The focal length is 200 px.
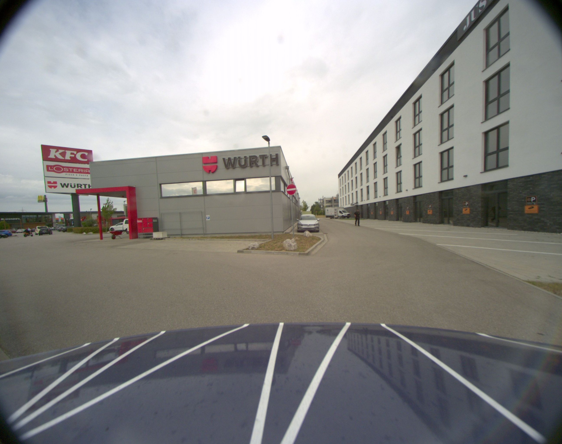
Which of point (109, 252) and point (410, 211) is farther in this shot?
point (410, 211)

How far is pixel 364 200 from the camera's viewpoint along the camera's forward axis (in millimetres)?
38493

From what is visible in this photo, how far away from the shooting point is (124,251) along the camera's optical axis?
36.8 feet

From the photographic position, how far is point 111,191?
15966mm

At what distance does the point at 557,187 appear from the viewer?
8.92m

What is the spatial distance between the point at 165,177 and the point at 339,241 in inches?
567

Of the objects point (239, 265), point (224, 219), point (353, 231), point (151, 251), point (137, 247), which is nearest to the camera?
point (239, 265)

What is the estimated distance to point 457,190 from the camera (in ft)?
48.7

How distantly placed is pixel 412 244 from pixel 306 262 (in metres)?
5.73

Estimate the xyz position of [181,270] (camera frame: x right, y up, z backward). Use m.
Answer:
(-3.32, -1.51, -6.49)

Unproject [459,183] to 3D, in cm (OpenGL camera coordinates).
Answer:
(1313, 298, -1461)

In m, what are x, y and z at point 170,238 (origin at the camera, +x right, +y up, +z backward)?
(-9.28, -1.18, -16.35)

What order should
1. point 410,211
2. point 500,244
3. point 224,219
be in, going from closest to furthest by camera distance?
point 500,244
point 224,219
point 410,211

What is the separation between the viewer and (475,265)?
5.48 meters

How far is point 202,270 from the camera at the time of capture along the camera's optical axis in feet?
20.7

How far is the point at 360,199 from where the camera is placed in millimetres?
41526

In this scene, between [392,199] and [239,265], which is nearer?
[239,265]

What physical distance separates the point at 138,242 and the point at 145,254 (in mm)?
6966

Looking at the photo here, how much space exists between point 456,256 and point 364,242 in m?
4.36

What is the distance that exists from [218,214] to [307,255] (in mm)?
10329

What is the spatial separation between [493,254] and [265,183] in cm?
1257

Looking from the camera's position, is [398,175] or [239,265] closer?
[239,265]

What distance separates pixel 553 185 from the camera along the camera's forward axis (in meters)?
9.09
